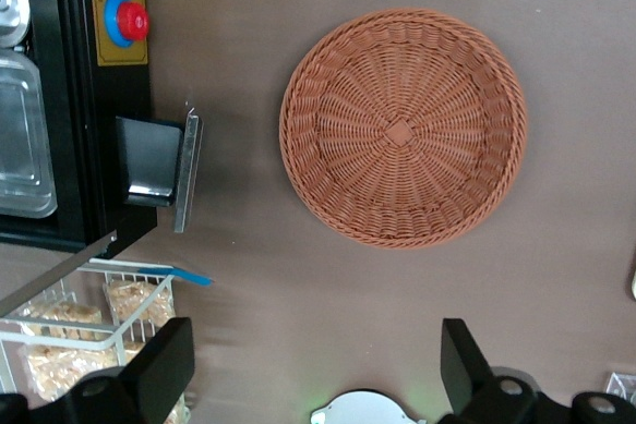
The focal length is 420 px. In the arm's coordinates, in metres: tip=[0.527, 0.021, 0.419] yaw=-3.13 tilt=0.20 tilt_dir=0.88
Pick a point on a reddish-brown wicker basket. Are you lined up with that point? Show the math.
Reddish-brown wicker basket: pixel (404, 129)
Where the gripper would land: (380, 132)
Gap right in the image ~ 0.030 m
Gap up in the image ~ 0.006 m
Image right, in the arm's axes = (cos(yaw), sin(yaw)) = (cos(-3.13), sin(-3.13)) = (-1.000, -0.012)
Image up, in the arm's axes = (-sin(yaw), cos(yaw)) = (0.012, -1.000)
Move = gap right * image right + gap up * image up = 0.030 * (-1.000, -0.012) + 0.006 * (0.012, -1.000) = (-0.030, -0.006) m
New position = tip + move = (0.527, 0.021) + (-0.030, -0.006) = (0.497, 0.015) m
Distance to move = sqrt((-0.030)**2 + (-0.006)**2) = 0.031 m
Lined up (within 0.02 m)? 0.031 >= 0.02, so no
